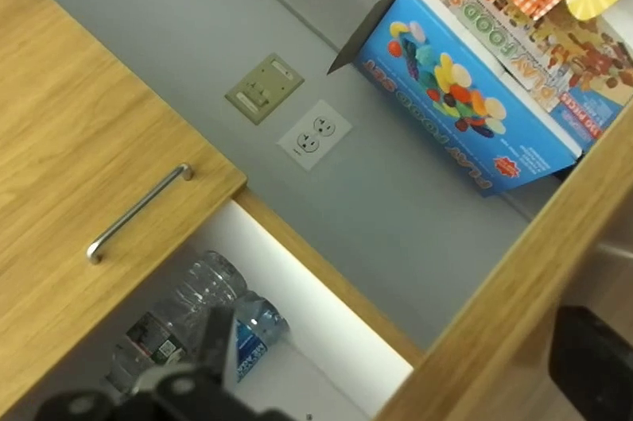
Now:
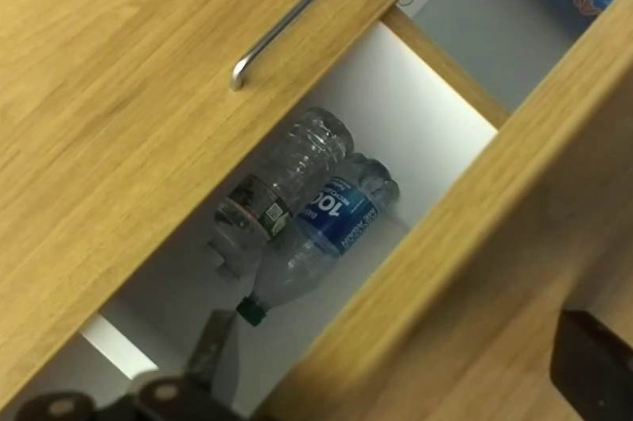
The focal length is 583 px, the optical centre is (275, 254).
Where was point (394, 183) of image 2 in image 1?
[283, 320]
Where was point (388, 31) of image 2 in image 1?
[239, 208]
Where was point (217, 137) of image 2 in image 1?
[75, 305]
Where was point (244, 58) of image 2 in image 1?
[98, 239]
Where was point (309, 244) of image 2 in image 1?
hidden
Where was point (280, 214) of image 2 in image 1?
[173, 350]
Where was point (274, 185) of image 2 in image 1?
[168, 323]
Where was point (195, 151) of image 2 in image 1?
[54, 318]
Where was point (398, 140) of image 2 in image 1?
[275, 286]
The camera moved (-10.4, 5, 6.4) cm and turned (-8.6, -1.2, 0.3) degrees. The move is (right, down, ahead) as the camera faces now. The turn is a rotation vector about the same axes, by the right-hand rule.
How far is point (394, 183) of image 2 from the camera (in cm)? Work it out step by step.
Match in image 1: (283, 320)
Lens distortion: small
With the camera's turn undone = (283, 320) rotated by (8.6, 1.2, -0.3) degrees = (295, 232)
Disparity in x = 295 - 394 = -99 px
Pixels from centre = 295 - 275 = 20 px
Depth = (focal length * move right - pixels from centre * move ahead) / disparity = (583 * (-10.4) - 20 * 6.4) / (-99) = (-6063.2 - 128) / (-99) = -6191.2 / (-99) = 62.5 cm
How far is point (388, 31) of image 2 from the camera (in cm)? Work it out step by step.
Match in image 1: (239, 208)
Lens distortion: small
With the camera's turn undone = (239, 208) rotated by (8.6, 1.2, -0.3) degrees = (250, 118)
Disparity in x = 250 - 388 = -138 px
Pixels from centre = 250 - 275 = -25 px
Depth = (focal length * move right - pixels from centre * move ahead) / disparity = (583 * (-10.4) - (-25) * 6.4) / (-138) = (-6063.2 - (-160)) / (-138) = -5903.2 / (-138) = 42.8 cm
